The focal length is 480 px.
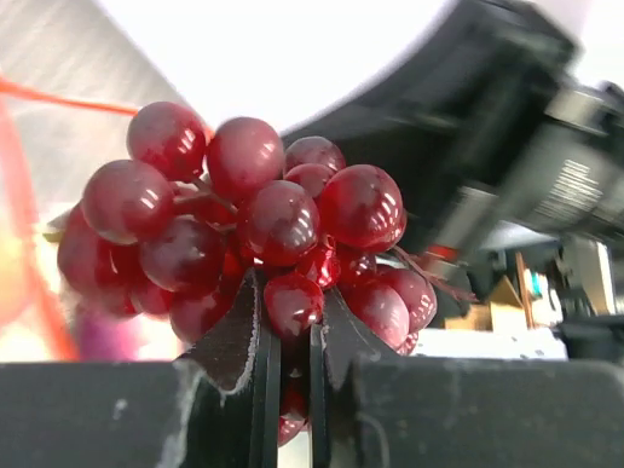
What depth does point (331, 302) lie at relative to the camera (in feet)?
0.365

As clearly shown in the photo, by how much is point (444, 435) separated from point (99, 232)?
10.9cm

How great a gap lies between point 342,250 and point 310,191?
0.71 inches

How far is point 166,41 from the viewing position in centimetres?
51.4

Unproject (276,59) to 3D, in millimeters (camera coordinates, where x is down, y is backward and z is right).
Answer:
(-202, -544, -42)

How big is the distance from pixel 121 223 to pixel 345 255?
0.058m

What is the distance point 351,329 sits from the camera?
0.310ft

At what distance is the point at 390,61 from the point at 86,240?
464 mm

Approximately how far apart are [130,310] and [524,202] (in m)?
0.139

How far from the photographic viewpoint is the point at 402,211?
12.2cm

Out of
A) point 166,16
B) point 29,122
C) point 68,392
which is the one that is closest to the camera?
point 68,392

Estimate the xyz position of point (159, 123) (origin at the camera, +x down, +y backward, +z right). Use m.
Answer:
(-0.029, -0.123, -0.040)

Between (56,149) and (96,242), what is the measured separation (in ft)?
1.028

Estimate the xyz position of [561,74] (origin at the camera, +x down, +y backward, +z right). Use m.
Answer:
(-0.049, -0.144, 0.077)

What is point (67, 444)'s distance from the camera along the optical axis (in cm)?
3.0

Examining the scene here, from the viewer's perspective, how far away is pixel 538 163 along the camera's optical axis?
15.7cm

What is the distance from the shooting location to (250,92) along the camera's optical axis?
0.577 metres

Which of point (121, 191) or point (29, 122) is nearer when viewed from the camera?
point (121, 191)

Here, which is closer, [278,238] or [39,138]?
[278,238]

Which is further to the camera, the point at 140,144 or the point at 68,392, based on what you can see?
the point at 140,144

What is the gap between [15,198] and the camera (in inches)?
14.09

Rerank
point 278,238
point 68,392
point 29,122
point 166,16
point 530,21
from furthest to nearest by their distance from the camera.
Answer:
point 166,16 > point 29,122 > point 530,21 > point 278,238 > point 68,392

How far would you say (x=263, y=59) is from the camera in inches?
21.38
